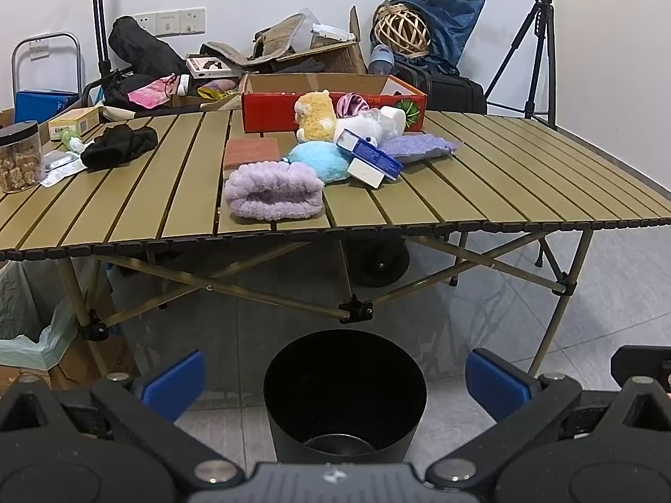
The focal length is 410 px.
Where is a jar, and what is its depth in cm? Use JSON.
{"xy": [16, 145], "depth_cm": 45.8}
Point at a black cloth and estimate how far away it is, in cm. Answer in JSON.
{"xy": [119, 145], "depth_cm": 53.8}
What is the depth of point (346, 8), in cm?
126.2
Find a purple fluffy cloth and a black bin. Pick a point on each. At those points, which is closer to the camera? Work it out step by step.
Purple fluffy cloth: pixel (262, 189), depth ≈ 39.8 cm
Black bin: pixel (344, 395), depth ≈ 66.2 cm
Compare the depths: 39.8 < 66.2
Answer: purple fluffy cloth
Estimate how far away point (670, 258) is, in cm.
135.7
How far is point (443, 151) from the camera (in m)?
0.603
